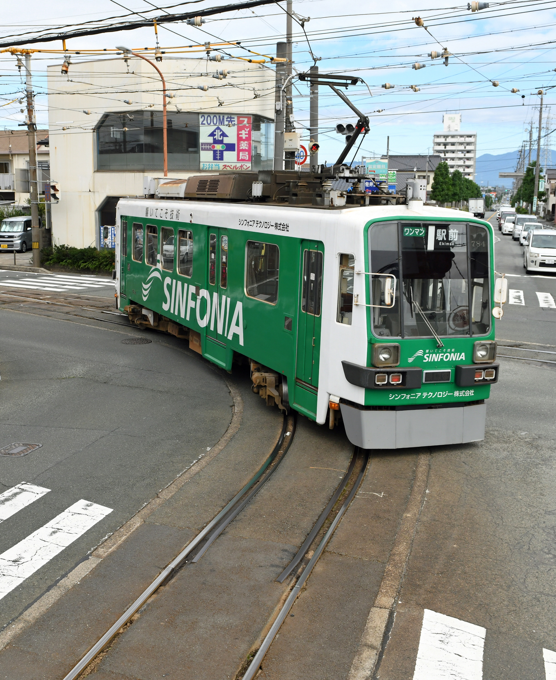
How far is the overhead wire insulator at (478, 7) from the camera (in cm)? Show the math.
Opposite edges: (467, 6), (489, 6)
Actual size ~ 39.3 cm
Size in the image = 489 - 467 = 22 px
Focal length ~ 710 px
Distance from the camera = focal length * actual size / size in the image = 710 * 39.3 / 22 = 1268.3 cm
